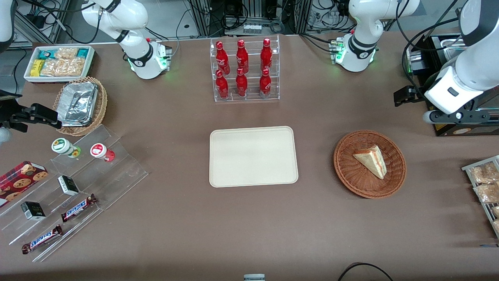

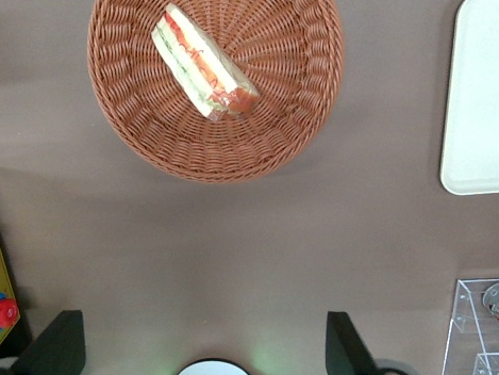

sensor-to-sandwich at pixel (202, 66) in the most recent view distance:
426 millimeters.
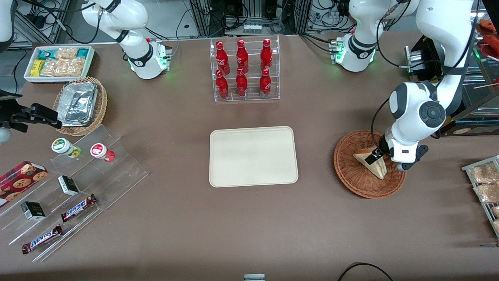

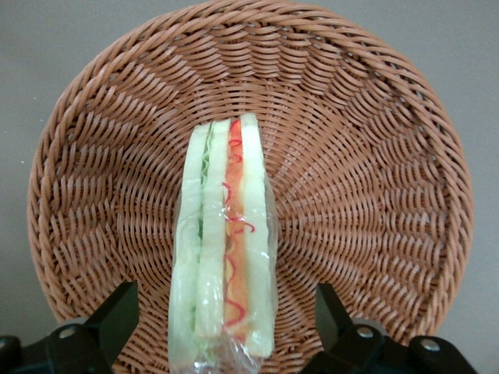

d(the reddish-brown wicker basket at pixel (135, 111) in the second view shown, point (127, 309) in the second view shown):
335 millimeters.
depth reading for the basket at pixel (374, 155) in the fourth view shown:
233 millimeters.
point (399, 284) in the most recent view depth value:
227 millimeters.
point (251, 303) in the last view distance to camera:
141 millimeters.
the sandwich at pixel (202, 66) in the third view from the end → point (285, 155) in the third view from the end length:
153 millimeters.
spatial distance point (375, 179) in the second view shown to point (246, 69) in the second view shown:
237 millimeters.
